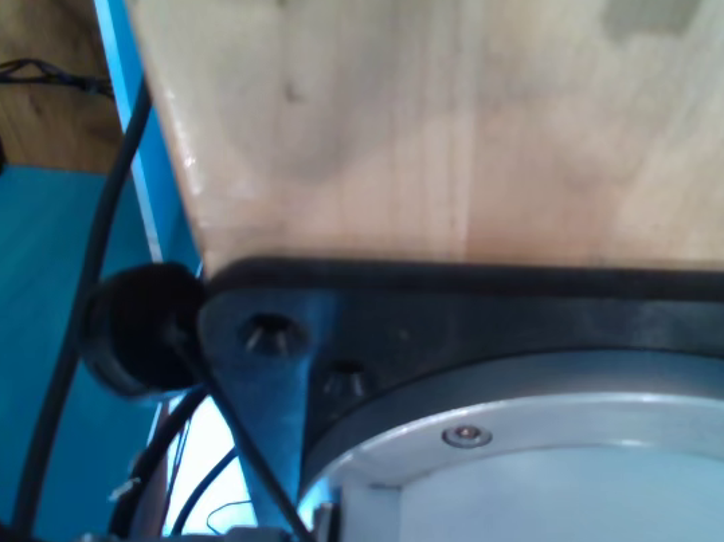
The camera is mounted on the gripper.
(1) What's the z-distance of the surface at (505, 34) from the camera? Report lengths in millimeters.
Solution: 99 millimeters
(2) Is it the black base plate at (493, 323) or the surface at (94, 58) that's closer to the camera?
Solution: The black base plate at (493, 323)
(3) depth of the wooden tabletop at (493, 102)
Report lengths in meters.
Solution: 0.107 meters
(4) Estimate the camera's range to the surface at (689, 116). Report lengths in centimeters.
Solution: 10.6 centimeters
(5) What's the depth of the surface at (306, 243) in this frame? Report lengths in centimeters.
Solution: 12.9 centimeters
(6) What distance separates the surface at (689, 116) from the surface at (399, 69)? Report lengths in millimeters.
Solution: 38 millimeters
